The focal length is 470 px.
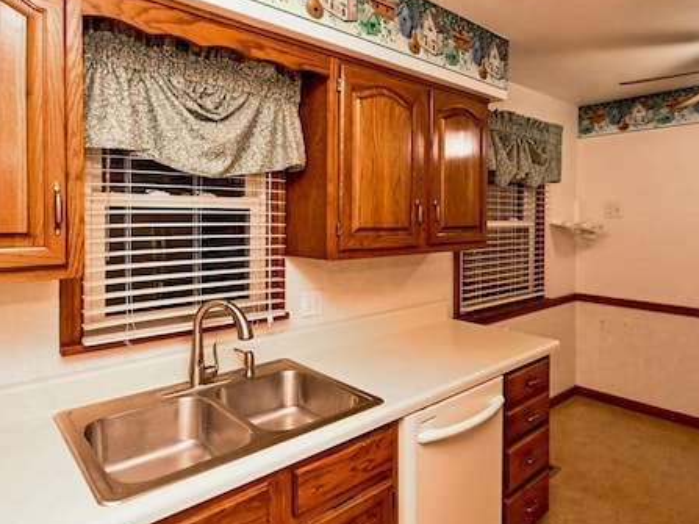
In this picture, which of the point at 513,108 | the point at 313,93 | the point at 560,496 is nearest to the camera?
the point at 313,93

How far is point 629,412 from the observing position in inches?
145

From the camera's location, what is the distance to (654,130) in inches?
138

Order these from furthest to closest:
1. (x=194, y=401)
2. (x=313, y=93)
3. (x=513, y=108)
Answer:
(x=513, y=108) → (x=313, y=93) → (x=194, y=401)

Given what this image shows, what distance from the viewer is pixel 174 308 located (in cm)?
168

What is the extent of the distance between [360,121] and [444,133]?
0.52 meters

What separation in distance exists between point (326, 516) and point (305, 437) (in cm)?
25

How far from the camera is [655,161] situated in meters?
3.51

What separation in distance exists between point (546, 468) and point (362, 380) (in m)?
1.21

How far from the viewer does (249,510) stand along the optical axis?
1141mm

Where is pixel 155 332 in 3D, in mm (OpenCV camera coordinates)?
(-676, 243, 1588)

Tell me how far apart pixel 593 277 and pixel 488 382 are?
251 cm

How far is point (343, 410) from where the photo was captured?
59.3 inches

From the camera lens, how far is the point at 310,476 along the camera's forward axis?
1.26 meters

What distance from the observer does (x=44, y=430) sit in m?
1.24

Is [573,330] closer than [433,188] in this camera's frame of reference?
No

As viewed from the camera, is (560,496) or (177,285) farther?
(560,496)

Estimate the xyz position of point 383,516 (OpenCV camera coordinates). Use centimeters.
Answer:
(10, 79, 149)

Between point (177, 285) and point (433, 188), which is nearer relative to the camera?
point (177, 285)

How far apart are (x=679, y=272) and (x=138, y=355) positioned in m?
3.63

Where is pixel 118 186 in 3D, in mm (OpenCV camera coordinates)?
(-774, -251, 1499)

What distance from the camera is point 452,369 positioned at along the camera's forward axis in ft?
5.93

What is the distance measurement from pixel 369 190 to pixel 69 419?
4.11ft
